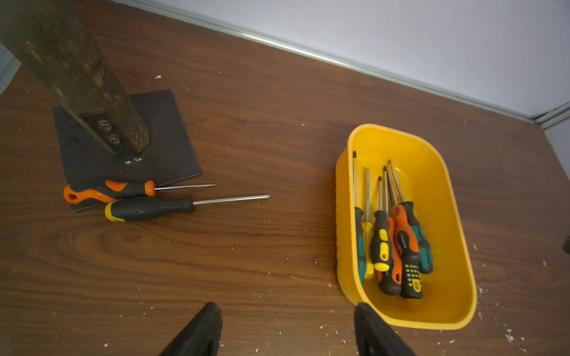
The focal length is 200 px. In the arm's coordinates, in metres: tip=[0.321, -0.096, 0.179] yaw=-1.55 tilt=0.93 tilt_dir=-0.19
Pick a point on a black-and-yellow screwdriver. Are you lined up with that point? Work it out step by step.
Black-and-yellow screwdriver: pixel (143, 208)
Going straight down, the gripper lands at: (248, 296)
Gap right in the picture ≈ -0.127 m
Gap up in the picture ≈ 0.087 m
Picture right, in the arm's axes = (cos(yaw), sin(yaw)) = (cos(-1.55), sin(-1.55)) = (0.021, -1.000)
Picture up, in the arm's axes = (-sin(yaw), cos(yaw)) = (1.000, 0.021)
Move = gap right × picture right + gap up × picture up = -0.127 × (0.021, -1.000) + 0.087 × (1.000, 0.021) = (0.084, 0.129) m
New position = tip + move = (0.321, -0.096) + (0.084, 0.129) = (0.405, 0.033) m
Length of the move = √(0.084² + 0.129²) = 0.154 m
Lined up (within 0.02 m)? 0.154 ≥ 0.02, so no
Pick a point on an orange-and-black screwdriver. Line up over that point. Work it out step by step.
Orange-and-black screwdriver: pixel (96, 190)
Going straight down, the gripper lands at: (248, 296)
Gap right in the picture ≈ -0.175 m
Gap up in the picture ≈ 0.100 m
Picture right, in the arm's axes = (cos(yaw), sin(yaw)) = (cos(-1.55), sin(-1.55)) = (0.021, -1.000)
Picture up, in the arm's axes = (-sin(yaw), cos(yaw)) = (1.000, 0.021)
Move = gap right × picture right + gap up × picture up = -0.175 × (0.021, -1.000) + 0.100 × (1.000, 0.021) = (0.096, 0.177) m
New position = tip + move = (0.321, -0.096) + (0.096, 0.177) = (0.417, 0.081) m
Length of the move = √(0.096² + 0.177²) = 0.201 m
Lined up before moving (within 0.02 m)? 0.201 ≥ 0.02, so no
